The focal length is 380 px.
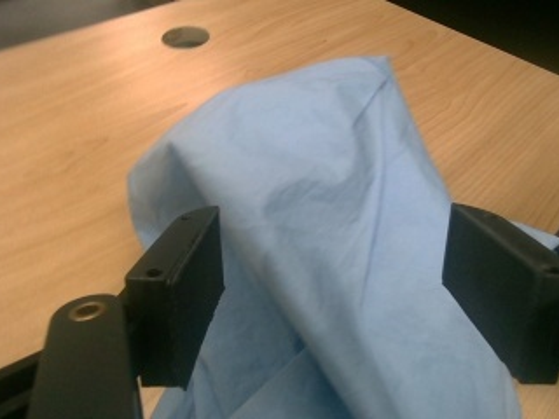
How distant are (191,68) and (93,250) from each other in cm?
20.9

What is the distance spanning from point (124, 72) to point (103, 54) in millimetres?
43

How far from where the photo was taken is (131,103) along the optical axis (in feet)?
1.075

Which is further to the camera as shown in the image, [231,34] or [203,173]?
[231,34]

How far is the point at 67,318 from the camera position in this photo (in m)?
0.064

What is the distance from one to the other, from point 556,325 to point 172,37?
427 mm

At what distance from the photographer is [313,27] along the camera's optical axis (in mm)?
423

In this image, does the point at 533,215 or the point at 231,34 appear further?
the point at 231,34

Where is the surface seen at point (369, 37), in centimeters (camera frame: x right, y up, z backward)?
(9.9, 19.0, -41.2)

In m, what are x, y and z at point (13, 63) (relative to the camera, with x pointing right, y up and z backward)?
(-0.251, 0.138, -0.366)

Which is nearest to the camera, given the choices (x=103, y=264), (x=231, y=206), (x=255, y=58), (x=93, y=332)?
(x=93, y=332)

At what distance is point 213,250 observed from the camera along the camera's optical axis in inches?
3.71

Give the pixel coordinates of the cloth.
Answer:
(318, 219)

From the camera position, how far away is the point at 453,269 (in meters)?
0.094

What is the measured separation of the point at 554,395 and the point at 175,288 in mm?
206

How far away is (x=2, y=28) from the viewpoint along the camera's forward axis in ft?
5.314

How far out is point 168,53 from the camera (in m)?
0.383

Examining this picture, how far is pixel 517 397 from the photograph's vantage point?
7.04 inches
